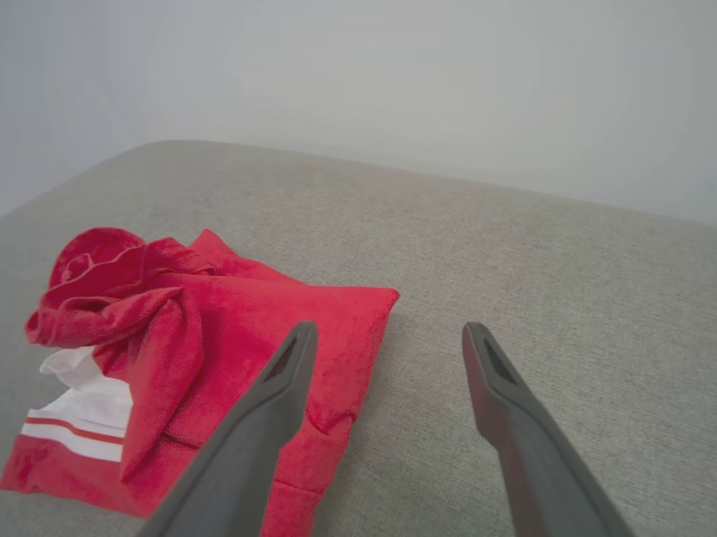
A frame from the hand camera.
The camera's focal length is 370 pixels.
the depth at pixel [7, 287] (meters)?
About 0.361 m.
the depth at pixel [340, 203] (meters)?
About 0.380 m.
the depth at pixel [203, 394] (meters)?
About 0.190 m.
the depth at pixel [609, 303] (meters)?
About 0.235 m.
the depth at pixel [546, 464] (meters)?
About 0.061 m.
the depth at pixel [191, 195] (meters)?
About 0.436 m.
